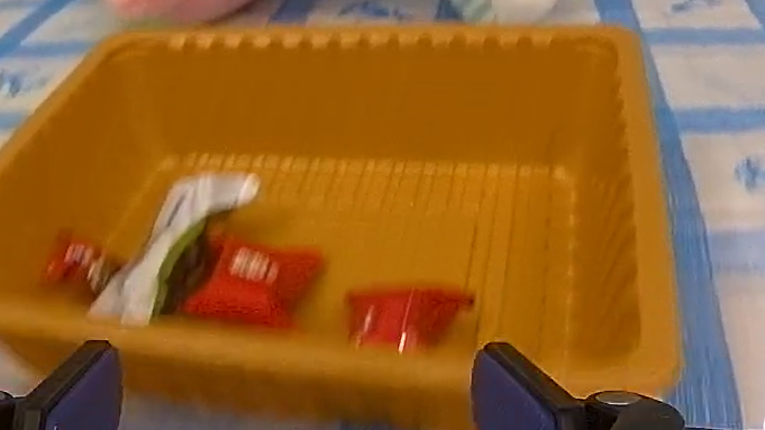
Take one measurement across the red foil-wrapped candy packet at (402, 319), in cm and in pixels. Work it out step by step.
Actual size ~ 3.9 cm
Endpoints: (350, 321), (455, 317)
Apparent size = sqrt((455 - 350)**2 + (321 - 317)**2) = 105 px
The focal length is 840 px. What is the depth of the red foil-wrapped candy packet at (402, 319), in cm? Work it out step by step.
Distance from the camera = focal length * actual size / apparent size = 840 * 3.9 / 105 = 31.2 cm
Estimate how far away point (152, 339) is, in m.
0.249
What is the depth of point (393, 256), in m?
0.358
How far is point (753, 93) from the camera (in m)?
0.431
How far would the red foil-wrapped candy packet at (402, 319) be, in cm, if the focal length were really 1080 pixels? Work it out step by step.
Distance from the camera = focal length * actual size / apparent size = 1080 * 3.9 / 105 = 40.1 cm
